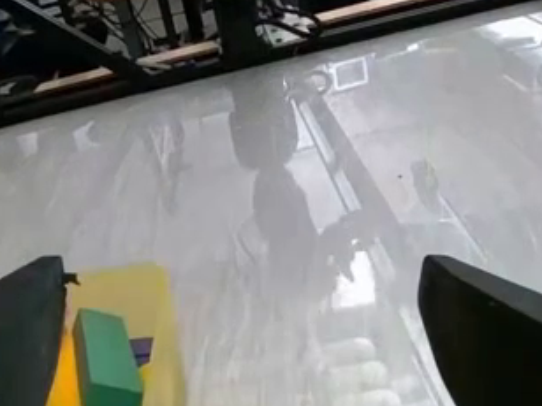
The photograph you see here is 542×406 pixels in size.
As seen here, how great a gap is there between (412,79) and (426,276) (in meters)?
0.536

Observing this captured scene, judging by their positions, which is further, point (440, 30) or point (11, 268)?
point (440, 30)

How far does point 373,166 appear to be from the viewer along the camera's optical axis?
0.483m

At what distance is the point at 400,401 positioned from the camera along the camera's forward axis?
0.948 feet

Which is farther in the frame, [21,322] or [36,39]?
[36,39]

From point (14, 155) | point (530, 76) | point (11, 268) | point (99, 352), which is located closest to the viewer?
point (99, 352)

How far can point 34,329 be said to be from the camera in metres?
0.086

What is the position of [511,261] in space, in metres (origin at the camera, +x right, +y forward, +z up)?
(0.138, 0.361, -0.034)

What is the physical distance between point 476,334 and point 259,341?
0.252 m

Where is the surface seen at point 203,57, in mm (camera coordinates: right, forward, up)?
(-93, 778, 198)

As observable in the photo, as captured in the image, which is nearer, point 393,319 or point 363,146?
point 393,319

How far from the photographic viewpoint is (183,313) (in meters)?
0.367

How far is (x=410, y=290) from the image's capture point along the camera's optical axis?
35.3 cm

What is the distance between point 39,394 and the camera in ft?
0.296

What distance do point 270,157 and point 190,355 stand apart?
0.777ft

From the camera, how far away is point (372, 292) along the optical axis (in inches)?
14.09

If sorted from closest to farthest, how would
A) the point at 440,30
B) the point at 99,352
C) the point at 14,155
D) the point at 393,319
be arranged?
the point at 99,352, the point at 393,319, the point at 14,155, the point at 440,30

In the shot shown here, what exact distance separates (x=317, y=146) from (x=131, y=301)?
0.279 metres

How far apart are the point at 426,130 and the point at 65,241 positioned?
0.320 metres

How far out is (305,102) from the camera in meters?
0.621

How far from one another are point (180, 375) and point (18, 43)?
0.679 metres

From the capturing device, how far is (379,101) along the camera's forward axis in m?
0.589

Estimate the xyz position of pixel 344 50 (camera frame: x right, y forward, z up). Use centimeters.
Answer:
(8.9, 74.0, 19.2)
